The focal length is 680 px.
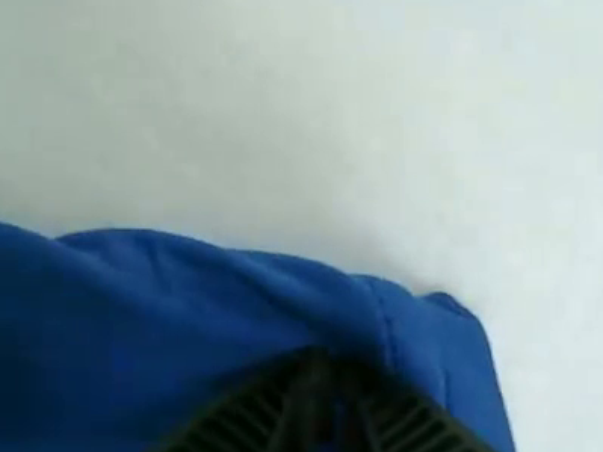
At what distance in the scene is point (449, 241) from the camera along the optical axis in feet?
0.41

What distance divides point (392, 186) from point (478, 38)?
0.097ft

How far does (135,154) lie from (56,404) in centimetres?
4.7

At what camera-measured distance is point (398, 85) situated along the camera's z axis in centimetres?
12.1

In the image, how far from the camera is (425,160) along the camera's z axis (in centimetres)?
12.3

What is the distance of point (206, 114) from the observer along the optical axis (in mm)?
125

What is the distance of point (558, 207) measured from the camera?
0.12m

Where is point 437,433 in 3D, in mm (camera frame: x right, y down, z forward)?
(21, 32, 103)

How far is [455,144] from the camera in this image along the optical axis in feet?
0.40

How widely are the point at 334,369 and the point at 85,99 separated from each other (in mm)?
65

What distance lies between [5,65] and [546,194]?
3.85 inches

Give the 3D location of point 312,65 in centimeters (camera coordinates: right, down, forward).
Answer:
(0.2, -2.8, 12.2)

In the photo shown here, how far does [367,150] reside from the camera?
124mm

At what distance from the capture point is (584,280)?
12.4 centimetres

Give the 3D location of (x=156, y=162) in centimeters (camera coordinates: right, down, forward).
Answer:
(-2.6, -1.1, 12.7)

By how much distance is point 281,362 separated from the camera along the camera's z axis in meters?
0.12

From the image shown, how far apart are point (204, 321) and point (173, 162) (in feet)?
0.10
